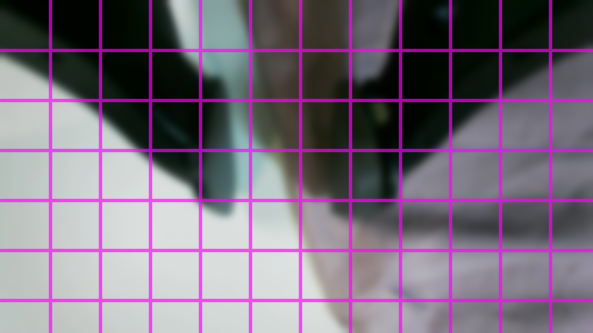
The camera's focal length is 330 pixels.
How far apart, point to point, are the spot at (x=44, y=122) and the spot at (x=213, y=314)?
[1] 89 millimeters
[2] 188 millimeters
1
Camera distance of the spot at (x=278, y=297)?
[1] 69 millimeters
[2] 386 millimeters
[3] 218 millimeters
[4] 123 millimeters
4
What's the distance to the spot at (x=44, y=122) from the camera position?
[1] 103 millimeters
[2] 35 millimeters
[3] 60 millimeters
1
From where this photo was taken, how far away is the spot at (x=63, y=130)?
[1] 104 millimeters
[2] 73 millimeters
1
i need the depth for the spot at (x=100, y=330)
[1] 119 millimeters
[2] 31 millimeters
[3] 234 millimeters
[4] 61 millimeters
1
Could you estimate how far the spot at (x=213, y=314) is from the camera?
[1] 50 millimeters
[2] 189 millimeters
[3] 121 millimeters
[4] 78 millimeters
3
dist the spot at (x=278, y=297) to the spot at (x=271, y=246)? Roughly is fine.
21 millimeters
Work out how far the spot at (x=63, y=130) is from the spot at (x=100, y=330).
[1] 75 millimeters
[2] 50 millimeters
1
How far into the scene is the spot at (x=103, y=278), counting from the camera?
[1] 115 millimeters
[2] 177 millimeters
1
